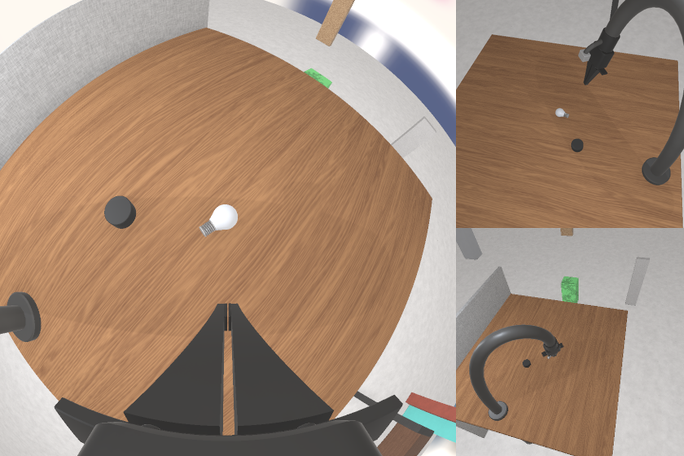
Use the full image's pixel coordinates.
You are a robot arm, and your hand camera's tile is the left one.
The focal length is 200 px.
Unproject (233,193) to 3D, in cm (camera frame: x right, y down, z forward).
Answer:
(0.8, -5.3, 30.9)

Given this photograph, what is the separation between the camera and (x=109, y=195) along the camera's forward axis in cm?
28.6

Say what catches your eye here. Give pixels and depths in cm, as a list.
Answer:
- cylinder (120, 212): 25.8 cm
- bulb (220, 220): 26.5 cm

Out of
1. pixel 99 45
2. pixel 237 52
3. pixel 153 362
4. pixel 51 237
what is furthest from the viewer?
pixel 237 52

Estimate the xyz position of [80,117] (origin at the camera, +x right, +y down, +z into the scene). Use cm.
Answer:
(-32.1, -24.0, 31.7)

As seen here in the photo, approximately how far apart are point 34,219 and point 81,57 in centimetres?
38.9

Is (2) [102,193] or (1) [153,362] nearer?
(1) [153,362]

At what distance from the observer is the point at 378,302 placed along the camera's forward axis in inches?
11.54

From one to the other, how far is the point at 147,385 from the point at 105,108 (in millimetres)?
516

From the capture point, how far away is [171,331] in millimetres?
250

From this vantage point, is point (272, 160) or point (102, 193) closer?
point (102, 193)

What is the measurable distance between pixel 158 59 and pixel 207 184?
403mm

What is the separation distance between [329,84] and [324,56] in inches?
57.67

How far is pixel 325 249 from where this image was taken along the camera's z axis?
305 mm

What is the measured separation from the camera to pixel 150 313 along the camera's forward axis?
0.25 m

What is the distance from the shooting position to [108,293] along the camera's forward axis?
0.25 meters

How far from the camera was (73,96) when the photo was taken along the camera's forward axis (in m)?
0.33

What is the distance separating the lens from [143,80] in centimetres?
35.6
